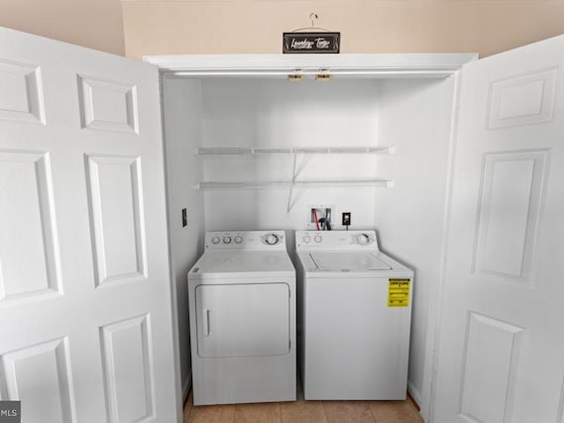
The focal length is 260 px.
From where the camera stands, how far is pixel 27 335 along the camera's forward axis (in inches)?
36.6

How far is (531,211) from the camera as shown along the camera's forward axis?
113 centimetres

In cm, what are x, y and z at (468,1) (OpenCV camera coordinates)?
(92, -104, 132)

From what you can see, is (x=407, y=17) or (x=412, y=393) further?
(x=412, y=393)

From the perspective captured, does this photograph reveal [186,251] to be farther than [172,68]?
Yes

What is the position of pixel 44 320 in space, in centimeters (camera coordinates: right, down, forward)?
(-94, 43, 96)

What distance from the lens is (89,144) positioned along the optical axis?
103 cm

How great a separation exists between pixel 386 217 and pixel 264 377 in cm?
151

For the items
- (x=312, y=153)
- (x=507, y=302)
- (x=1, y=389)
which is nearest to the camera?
(x=1, y=389)

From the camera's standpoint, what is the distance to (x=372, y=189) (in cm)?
236

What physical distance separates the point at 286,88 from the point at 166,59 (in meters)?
1.19

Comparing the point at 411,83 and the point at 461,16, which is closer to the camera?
the point at 461,16

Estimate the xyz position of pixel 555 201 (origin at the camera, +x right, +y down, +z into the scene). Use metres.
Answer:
(1.07, -0.04, 1.06)

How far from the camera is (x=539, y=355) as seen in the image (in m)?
1.13

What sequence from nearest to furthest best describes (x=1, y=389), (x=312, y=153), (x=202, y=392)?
(x=1, y=389), (x=202, y=392), (x=312, y=153)

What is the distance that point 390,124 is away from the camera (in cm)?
209

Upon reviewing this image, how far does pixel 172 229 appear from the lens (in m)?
1.46

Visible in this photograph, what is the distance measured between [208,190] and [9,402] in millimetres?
1657

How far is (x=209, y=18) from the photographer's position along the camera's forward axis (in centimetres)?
125

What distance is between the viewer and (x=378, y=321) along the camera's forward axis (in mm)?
1688

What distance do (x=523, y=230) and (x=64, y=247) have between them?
1.91 m

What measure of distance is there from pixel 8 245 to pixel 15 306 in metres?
0.23

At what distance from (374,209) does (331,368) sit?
4.42 feet
